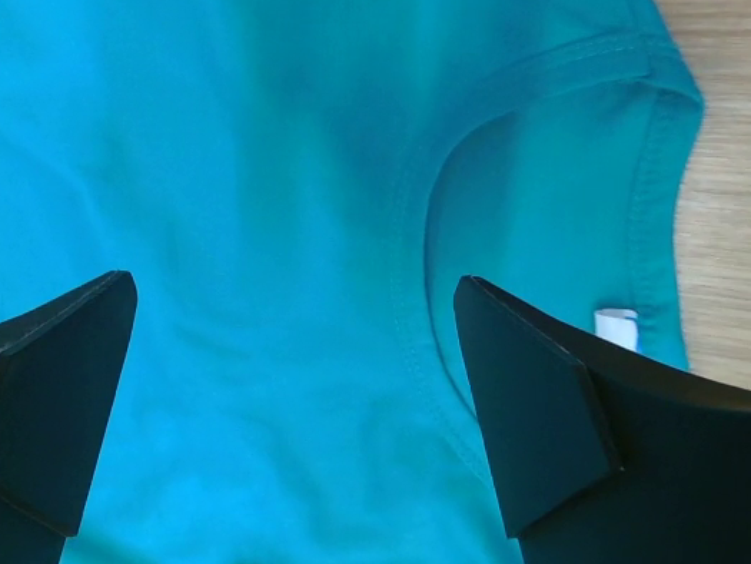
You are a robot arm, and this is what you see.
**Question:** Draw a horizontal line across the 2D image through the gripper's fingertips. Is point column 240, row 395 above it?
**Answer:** No.

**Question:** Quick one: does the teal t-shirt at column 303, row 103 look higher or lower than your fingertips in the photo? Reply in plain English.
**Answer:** In the photo, the teal t-shirt at column 303, row 103 appears higher than the fingertips.

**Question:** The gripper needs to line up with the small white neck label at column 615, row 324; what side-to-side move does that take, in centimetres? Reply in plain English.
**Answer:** The lateral offset of the small white neck label at column 615, row 324 from the gripper fingertips is 10.9 centimetres right.

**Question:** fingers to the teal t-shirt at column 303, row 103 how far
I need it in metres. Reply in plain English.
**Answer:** Distance from the claw tips to the teal t-shirt at column 303, row 103 is estimated at 0.078 metres.

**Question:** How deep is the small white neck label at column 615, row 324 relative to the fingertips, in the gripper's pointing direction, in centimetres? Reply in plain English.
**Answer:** The approach depth from the fingertips to the small white neck label at column 615, row 324 is about 1.3 centimetres.

